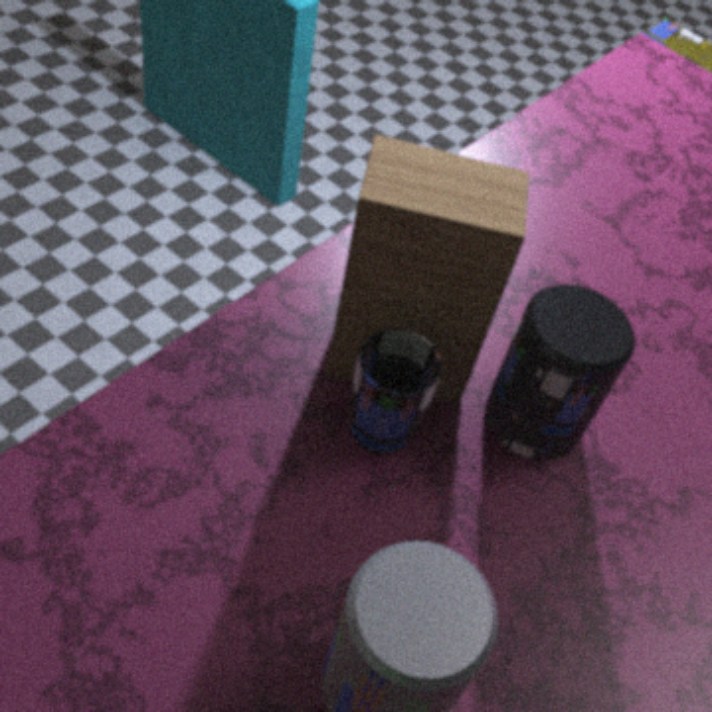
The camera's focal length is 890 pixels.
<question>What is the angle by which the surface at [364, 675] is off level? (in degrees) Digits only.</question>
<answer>89</answer>
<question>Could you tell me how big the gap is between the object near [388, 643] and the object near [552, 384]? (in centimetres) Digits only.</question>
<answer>15</answer>
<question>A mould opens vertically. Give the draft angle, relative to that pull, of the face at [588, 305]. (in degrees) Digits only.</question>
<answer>90</answer>
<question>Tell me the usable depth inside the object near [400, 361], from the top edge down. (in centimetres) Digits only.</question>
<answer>7</answer>
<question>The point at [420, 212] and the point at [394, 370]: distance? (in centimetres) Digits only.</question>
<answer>13</answer>
